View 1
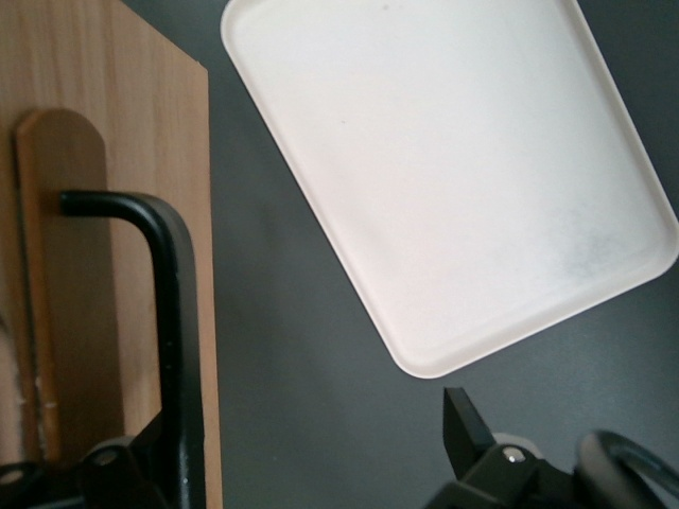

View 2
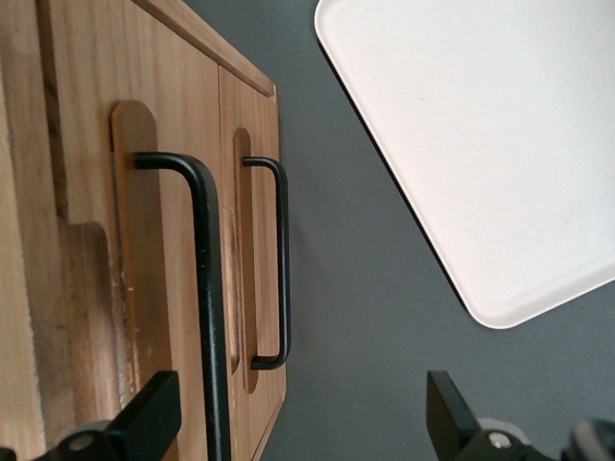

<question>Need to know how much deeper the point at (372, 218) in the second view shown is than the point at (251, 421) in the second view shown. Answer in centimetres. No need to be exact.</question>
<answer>9 centimetres</answer>
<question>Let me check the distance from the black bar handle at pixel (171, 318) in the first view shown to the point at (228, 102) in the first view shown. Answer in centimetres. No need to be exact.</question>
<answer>31 centimetres</answer>
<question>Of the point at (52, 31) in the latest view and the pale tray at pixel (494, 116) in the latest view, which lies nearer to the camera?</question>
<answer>the point at (52, 31) in the latest view</answer>
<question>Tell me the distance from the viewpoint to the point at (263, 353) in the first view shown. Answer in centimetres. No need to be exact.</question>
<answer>40 centimetres</answer>
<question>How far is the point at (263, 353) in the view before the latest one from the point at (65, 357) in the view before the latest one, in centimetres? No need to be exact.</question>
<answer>30 centimetres</answer>
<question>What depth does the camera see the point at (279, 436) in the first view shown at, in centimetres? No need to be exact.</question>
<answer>41 centimetres</answer>
